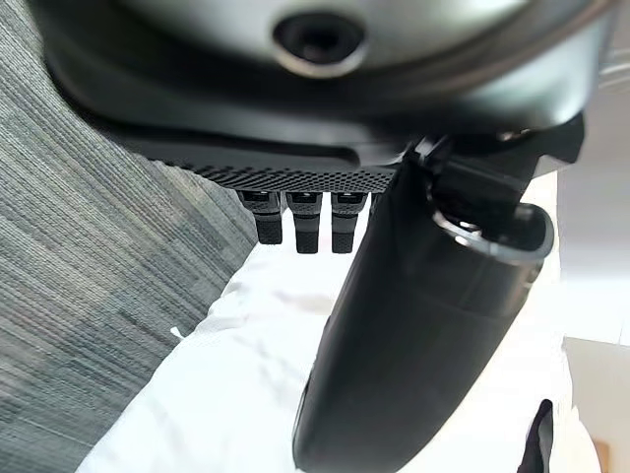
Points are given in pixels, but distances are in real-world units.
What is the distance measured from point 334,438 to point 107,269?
2.275 ft

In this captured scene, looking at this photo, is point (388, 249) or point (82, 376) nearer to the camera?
point (388, 249)

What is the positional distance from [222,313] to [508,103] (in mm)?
333

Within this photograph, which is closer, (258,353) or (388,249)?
(388,249)

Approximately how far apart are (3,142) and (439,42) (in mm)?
721

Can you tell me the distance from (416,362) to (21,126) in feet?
2.392

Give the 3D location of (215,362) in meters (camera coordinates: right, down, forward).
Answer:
(-0.113, 0.113, 0.294)

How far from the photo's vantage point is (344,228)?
0.573ft

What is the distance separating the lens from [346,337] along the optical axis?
6.9cm

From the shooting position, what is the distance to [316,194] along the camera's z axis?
0.140 metres

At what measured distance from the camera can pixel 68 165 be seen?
1.799 ft

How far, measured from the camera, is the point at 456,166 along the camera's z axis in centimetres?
5.9

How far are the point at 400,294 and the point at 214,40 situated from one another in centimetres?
5.3

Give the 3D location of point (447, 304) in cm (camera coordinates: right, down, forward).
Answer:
(2.3, 1.1, 5.9)

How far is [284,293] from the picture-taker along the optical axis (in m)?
0.320

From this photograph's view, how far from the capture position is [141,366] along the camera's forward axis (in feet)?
2.169

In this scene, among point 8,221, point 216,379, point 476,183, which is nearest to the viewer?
point 476,183

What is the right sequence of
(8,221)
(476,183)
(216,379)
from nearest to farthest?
1. (476,183)
2. (216,379)
3. (8,221)

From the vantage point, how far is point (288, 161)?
62 millimetres

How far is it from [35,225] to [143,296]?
226mm

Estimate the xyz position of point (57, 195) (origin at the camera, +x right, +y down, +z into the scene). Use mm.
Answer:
(-494, -95, 541)

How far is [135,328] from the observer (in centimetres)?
64.8

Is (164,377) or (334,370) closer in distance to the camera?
(334,370)
